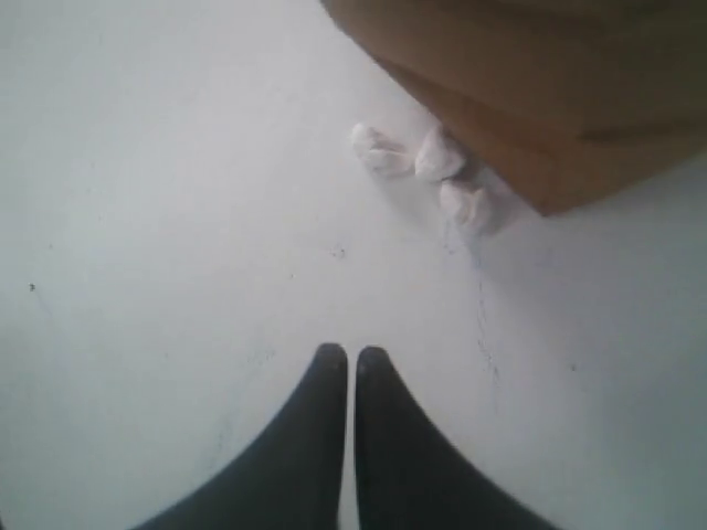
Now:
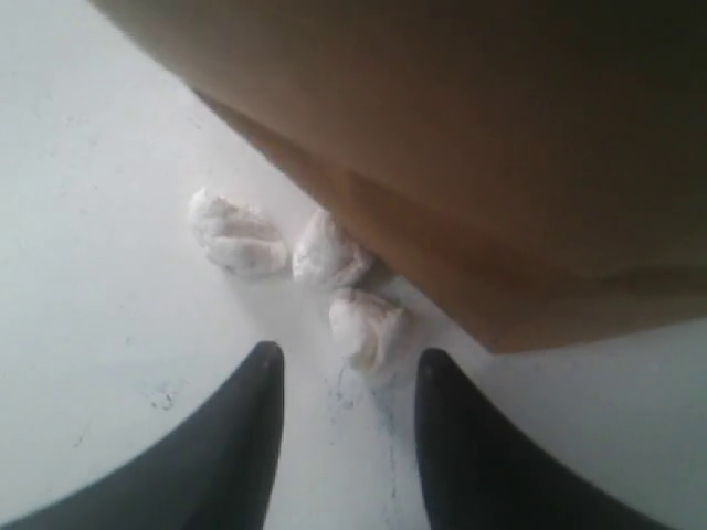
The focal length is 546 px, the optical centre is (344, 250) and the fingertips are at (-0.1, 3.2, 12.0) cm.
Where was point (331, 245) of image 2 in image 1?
[440, 151]
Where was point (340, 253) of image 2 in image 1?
[446, 156]
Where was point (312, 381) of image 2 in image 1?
[428, 239]
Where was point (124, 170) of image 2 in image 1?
[311, 115]
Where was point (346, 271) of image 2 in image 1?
[449, 167]
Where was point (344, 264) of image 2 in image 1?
[448, 163]
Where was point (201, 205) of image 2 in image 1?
[360, 131]
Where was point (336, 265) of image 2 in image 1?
[443, 164]
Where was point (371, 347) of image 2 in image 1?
[466, 210]
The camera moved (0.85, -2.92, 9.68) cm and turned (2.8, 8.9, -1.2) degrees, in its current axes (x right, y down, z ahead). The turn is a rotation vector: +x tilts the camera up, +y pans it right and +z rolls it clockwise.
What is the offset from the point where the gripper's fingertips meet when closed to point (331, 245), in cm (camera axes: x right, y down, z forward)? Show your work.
Same point in image 1: (440, 151)
Lens distortion: small
Corrected for the turn = (440, 151) rotated by (-2.8, -8.9, 1.2) degrees = (356, 181)
Disparity in y = 181 - 245 = -64 px
Pixels from centre = 181 - 250 = -69 px
Depth = (focal length * move down - pixels from centre * move ahead) / disparity = (546 * (-2.92) - (-69) * 9.68) / (-64) = (-1594.32 - (-667.92)) / (-64) = -926.4 / (-64) = 14.5 cm
Right of the camera = (x - centre x) * depth / focal length = (331 - 344) * 14.5 / 546 = -0.3 cm
Down from the camera = (y - centre y) * depth / focal length = (245 - 250) * 14.5 / 546 = -0.1 cm
From the fingertips = (right, down, depth) - fingertips = (-0.3, -0.1, 14.5) - (-0.1, 3.2, 12.0) = (-0.2, -3.3, 2.5) cm
Would the fingertips close on that exact spot? no
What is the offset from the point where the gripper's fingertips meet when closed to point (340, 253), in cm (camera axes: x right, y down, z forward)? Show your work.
Same point in image 1: (446, 156)
Lens distortion: small
Corrected for the turn = (446, 156) rotated by (-2.8, -8.9, 1.2) degrees = (361, 186)
Disparity in y = 186 - 253 = -67 px
Pixels from centre = 186 - 250 = -64 px
Depth = (focal length * move down - pixels from centre * move ahead) / disparity = (546 * (-2.92) - (-64) * 9.68) / (-67) = (-1594.32 - (-619.52)) / (-67) = -974.8 / (-67) = 14.5 cm
Right of the camera = (x - centre x) * depth / focal length = (340 - 344) * 14.5 / 546 = -0.1 cm
Down from the camera = (y - centre y) * depth / focal length = (253 - 250) * 14.5 / 546 = 0.1 cm
From the fingertips = (right, down, depth) - fingertips = (-0.1, 0.1, 14.5) - (-0.1, 3.2, 12.0) = (0.0, -3.1, 2.5) cm
Would the fingertips close on that exact spot? no
